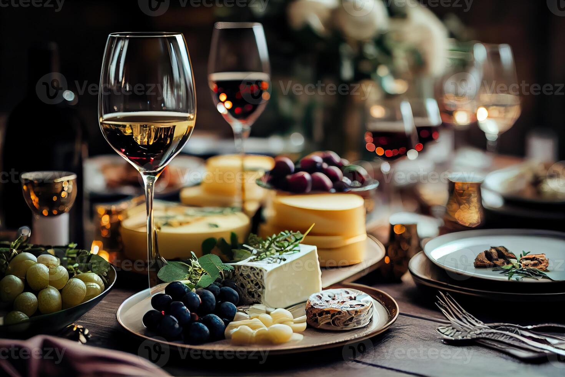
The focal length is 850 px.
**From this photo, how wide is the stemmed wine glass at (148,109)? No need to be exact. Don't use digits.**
eight centimetres

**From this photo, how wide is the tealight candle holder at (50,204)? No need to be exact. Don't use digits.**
five centimetres

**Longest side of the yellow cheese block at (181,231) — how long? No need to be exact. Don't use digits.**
thirteen centimetres

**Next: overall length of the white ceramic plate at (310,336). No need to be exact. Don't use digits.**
twenty-two centimetres

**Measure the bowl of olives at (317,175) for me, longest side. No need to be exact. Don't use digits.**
thirteen centimetres

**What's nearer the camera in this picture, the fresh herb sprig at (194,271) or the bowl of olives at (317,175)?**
the fresh herb sprig

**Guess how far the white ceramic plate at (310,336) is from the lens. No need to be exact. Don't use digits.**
seventy centimetres

